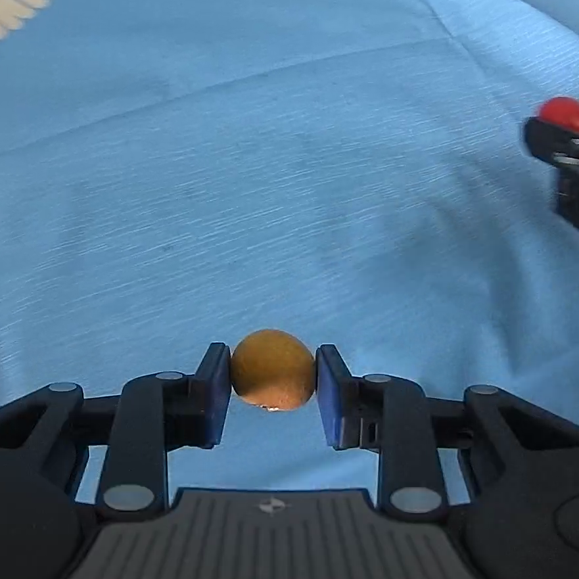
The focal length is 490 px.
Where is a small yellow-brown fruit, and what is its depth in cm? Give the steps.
Pixel: (273, 366)
Edges: (271, 409), (274, 330)
Size in the image = √((274 - 271)² + (409 - 330)²) = 79 px
True size ≈ 2.3 cm
Depth = focal length · true size / size in the image = 490 · 2.3 / 79 = 14.3 cm
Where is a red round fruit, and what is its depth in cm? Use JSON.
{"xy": [564, 111], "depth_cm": 19.8}
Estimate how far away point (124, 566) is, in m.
0.046
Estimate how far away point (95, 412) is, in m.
0.092
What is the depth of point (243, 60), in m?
0.291
